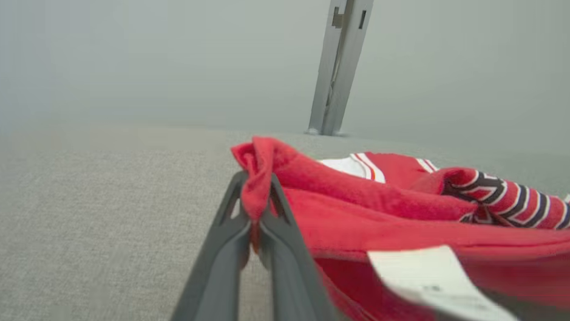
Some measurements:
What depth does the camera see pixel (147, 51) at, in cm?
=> 58.2cm
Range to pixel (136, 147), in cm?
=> 32.7cm
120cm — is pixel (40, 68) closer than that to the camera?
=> yes
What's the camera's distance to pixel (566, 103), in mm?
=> 748mm
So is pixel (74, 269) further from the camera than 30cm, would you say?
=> no
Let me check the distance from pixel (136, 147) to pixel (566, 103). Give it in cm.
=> 93.6cm
